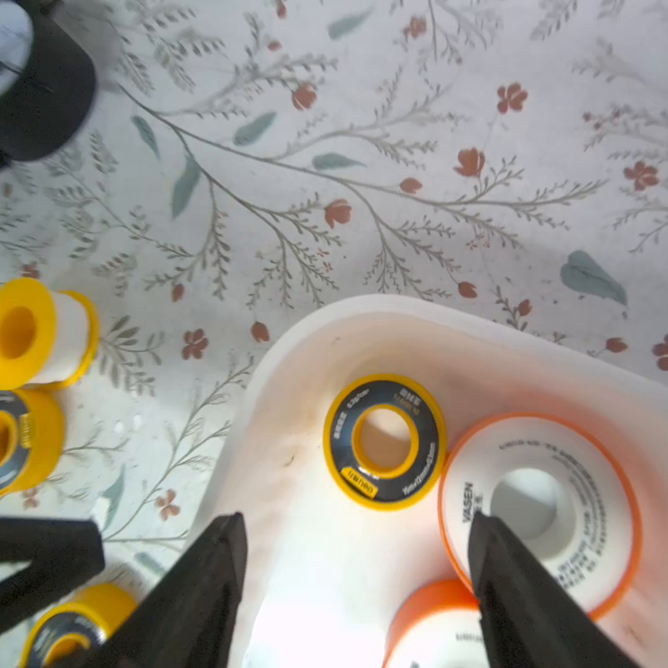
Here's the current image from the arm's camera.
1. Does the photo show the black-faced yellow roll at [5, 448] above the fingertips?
yes
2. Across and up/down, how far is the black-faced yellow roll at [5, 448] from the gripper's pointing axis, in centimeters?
left by 19.2 / down by 5.9
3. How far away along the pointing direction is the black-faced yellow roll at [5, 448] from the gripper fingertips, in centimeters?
9.0
